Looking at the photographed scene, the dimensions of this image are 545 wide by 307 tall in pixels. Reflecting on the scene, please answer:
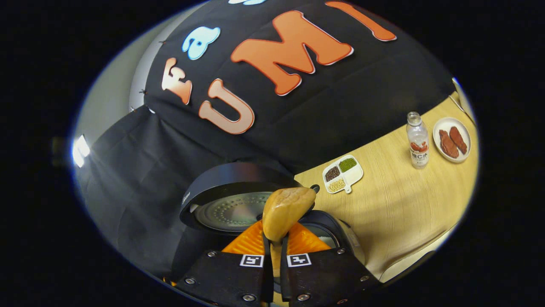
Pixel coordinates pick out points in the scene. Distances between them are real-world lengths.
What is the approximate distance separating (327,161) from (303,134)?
222 mm

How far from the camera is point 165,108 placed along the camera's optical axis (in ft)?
1.968

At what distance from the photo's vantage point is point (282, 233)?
0.314 feet

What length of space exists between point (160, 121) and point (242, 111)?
0.645 meters

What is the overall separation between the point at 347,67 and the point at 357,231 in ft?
1.966

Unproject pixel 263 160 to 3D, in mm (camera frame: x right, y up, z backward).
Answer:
(-59, -27, -795)

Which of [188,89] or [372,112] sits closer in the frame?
[372,112]

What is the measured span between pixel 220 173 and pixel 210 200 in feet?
0.142

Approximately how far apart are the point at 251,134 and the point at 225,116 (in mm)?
173

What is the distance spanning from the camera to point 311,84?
1.364 ft

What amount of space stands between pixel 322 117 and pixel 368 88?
241 millimetres

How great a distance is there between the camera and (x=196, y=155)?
2.655 ft

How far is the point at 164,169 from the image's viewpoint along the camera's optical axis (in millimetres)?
775

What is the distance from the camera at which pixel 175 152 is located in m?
0.781

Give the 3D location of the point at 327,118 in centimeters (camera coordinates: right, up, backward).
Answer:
(21.9, 17.2, -50.5)

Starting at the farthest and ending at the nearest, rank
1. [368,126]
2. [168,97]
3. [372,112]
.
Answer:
[168,97], [368,126], [372,112]

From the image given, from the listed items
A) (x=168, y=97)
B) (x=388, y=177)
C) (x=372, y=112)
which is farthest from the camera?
(x=168, y=97)

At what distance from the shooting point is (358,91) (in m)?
0.376

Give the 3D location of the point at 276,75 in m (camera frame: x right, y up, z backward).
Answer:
(0.008, 0.336, -0.419)

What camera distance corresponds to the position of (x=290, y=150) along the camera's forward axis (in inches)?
27.21

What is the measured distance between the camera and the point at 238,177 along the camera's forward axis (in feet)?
0.491

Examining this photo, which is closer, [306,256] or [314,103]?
[306,256]

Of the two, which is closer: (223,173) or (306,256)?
(306,256)
